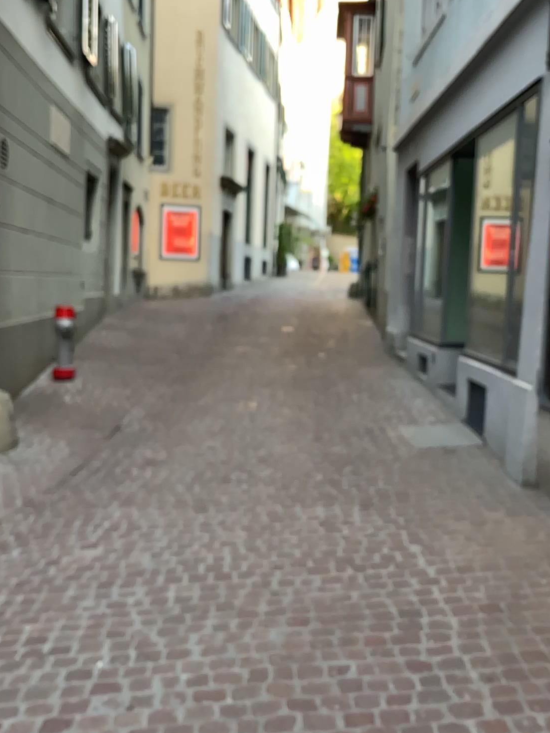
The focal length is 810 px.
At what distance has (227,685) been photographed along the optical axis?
275cm

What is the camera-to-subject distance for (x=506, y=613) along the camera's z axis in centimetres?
316

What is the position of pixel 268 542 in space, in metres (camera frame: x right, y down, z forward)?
(-0.03, 0.88, 4.11)

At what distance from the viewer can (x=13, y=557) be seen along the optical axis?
13.6 feet

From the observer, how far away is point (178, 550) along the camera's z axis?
4074 millimetres

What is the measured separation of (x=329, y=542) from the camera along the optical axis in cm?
406

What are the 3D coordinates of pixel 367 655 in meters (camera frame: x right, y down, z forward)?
(0.33, 1.02, 2.90)

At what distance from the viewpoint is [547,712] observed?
8.17 feet

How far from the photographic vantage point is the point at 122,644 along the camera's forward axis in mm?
3118

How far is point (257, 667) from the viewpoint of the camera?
2866mm

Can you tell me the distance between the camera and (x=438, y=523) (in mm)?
4254
